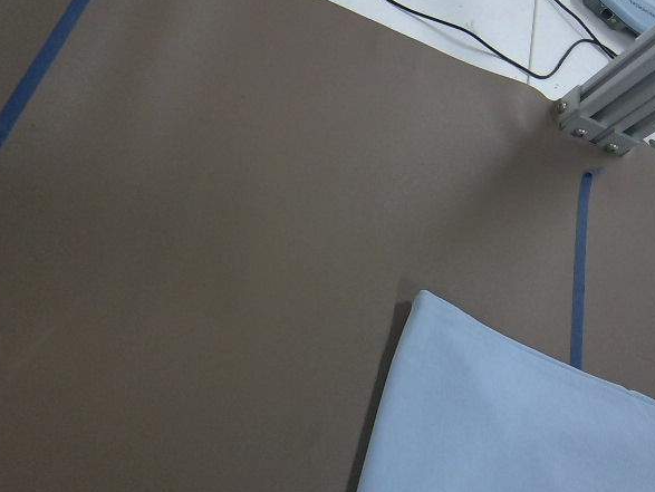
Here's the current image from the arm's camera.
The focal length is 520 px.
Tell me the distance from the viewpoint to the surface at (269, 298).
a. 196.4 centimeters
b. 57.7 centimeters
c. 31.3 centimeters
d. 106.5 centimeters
c
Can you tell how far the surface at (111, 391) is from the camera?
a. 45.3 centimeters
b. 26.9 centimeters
b
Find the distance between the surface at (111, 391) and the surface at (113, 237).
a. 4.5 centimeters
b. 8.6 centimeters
b
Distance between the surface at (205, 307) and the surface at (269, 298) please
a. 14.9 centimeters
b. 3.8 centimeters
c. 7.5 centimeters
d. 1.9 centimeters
b
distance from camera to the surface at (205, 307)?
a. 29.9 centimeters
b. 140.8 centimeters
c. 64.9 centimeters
a
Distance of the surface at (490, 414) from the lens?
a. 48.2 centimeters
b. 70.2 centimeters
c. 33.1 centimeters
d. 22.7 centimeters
c
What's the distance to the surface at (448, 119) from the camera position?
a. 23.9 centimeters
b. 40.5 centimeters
b
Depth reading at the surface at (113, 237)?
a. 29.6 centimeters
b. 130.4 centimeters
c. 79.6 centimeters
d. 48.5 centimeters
a
